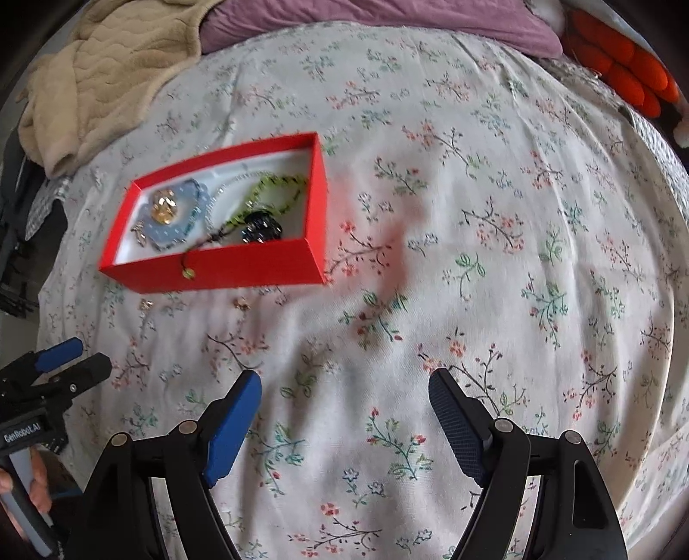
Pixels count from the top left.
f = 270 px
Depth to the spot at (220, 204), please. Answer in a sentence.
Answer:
Along the camera's viewing axis, the spot at (220, 204) is 16.9cm out.
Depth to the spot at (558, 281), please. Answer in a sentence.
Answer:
Along the camera's viewing axis, the spot at (558, 281) is 15.7cm out.
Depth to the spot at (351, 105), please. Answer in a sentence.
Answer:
Along the camera's viewing axis, the spot at (351, 105) is 22.9cm out.
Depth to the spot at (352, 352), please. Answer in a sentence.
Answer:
Along the camera's viewing axis, the spot at (352, 352) is 16.0cm out.
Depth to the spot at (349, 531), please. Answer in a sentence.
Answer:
Along the camera's viewing axis, the spot at (349, 531) is 12.5cm out.
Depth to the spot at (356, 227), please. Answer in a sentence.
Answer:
Along the camera's viewing axis, the spot at (356, 227) is 19.2cm out.
